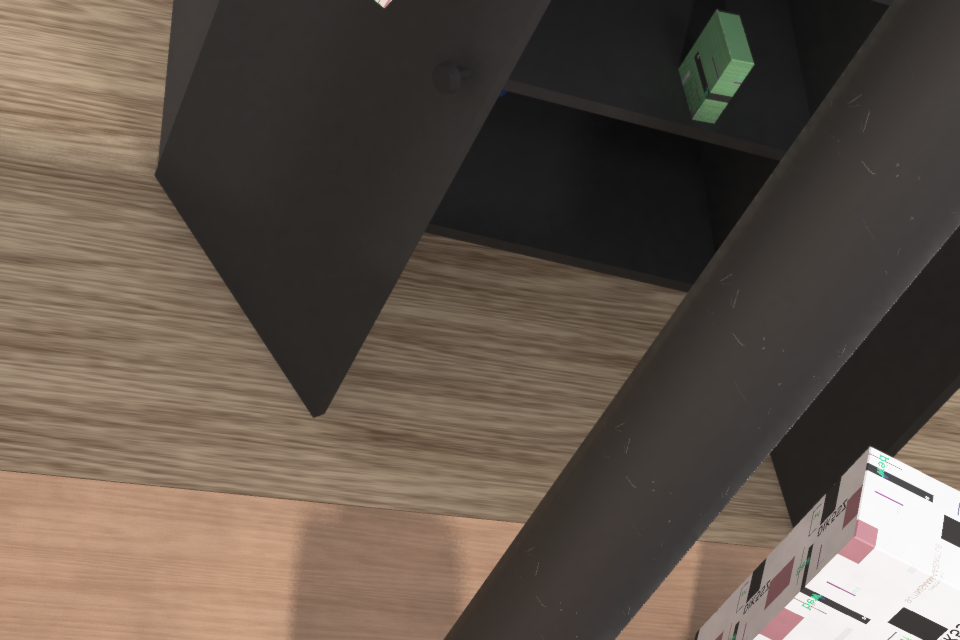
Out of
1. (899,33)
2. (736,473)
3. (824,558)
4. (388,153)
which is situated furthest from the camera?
(388,153)

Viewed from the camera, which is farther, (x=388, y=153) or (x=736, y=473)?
(x=388, y=153)

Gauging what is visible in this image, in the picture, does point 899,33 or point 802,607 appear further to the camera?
point 802,607

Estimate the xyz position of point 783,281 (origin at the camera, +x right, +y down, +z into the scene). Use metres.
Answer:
(0.095, -0.012, 0.606)

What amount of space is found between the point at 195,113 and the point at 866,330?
1398 millimetres

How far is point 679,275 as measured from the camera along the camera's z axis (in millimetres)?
2227

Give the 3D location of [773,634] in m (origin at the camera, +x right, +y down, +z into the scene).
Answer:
(0.158, 0.170, 1.040)

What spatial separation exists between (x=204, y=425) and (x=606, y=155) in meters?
0.68

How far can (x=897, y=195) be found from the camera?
0.57 m

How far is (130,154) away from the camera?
2.05m

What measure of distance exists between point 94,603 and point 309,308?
0.86m

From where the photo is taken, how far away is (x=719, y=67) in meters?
1.99

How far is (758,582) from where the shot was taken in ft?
3.57

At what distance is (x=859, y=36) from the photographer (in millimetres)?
2040

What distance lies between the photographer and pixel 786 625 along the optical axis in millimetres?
1032

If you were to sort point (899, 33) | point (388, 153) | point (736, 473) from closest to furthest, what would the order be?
point (899, 33) < point (736, 473) < point (388, 153)

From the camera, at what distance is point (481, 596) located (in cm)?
78.8

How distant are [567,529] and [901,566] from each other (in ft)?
1.03

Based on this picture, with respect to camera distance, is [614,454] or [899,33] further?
[614,454]

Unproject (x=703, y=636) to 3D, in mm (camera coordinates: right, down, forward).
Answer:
(133, 188, 1143)

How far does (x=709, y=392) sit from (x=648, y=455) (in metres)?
0.04

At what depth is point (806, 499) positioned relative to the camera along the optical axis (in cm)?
205.2

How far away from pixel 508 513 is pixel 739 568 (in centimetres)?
74.9
